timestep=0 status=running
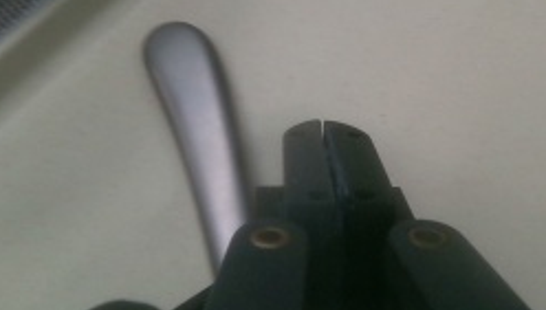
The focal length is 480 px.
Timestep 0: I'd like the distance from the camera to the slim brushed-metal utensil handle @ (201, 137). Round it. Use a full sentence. The z-distance from the camera to the slim brushed-metal utensil handle @ (201, 137) is 12 centimetres.
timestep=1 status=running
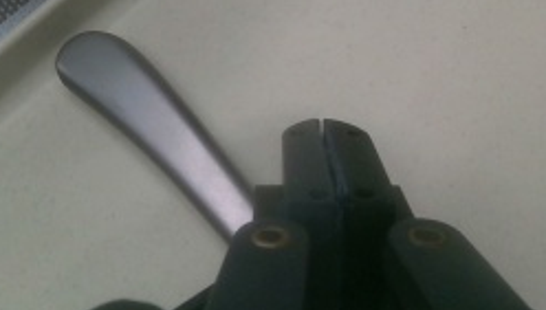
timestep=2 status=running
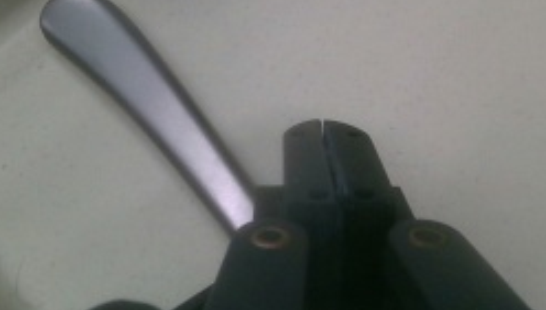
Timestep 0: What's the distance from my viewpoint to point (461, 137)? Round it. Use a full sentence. The distance from the camera to point (461, 137) comes out to 12 centimetres.
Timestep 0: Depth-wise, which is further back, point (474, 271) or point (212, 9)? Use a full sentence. Of the pair point (474, 271) and point (212, 9), the one farther out is point (212, 9).
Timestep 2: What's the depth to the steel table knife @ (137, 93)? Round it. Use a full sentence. Seen from the camera, the steel table knife @ (137, 93) lies at a depth of 12 centimetres.
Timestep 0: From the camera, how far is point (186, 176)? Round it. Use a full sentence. From the look of it, point (186, 176) is 12 centimetres from the camera.
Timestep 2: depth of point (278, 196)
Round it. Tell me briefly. Point (278, 196) is at a depth of 8 centimetres.
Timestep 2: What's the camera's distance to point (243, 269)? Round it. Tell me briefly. Looking through the camera, point (243, 269) is about 6 centimetres away.
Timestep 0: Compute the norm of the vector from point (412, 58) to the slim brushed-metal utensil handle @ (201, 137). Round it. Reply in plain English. Straight-line distance, point (412, 58) to the slim brushed-metal utensil handle @ (201, 137): 6 centimetres.
